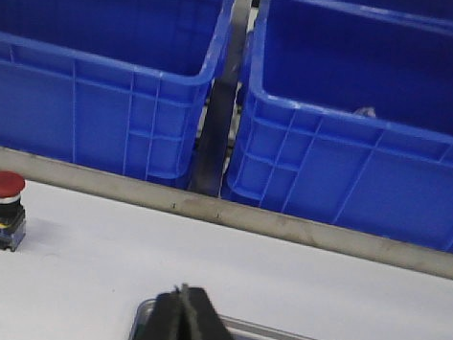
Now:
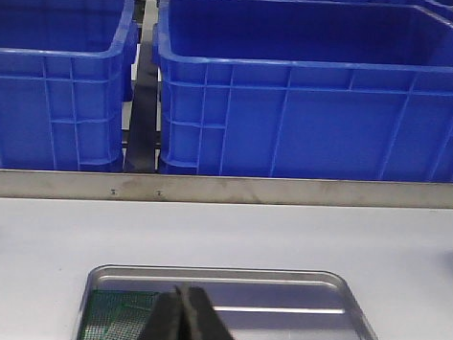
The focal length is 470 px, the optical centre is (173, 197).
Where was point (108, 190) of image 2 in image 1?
[170, 203]
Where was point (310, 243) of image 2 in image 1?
[358, 309]
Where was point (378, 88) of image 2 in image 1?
out of view
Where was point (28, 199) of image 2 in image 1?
[92, 196]
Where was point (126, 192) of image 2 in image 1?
[186, 208]
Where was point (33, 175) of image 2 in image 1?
[101, 175]
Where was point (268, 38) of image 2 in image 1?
[365, 57]
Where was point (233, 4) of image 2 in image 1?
[336, 16]
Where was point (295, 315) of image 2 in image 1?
out of view
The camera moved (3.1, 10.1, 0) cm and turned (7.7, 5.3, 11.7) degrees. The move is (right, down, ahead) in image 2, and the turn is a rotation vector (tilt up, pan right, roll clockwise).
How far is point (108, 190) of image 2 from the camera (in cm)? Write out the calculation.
In image 1: (170, 203)
Lens distortion: small
Without the rotation = (170, 203) rotated by (-7.7, -5.3, -11.7) degrees = (134, 271)
Disparity in y = 271 - 190 = 81 px
Pixels from centre = 271 - 197 = 74 px
Depth = (focal length × move down - pixels from centre × move ahead) / disparity = (470 × 10.1 - 74 × 0) / 81 = (4747 - 0) / 81 = 4747 / 81 = 58.6 cm
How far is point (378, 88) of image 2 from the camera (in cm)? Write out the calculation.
In image 1: out of view, so can't triangulate
Estimated depth ≈ 52.8 cm
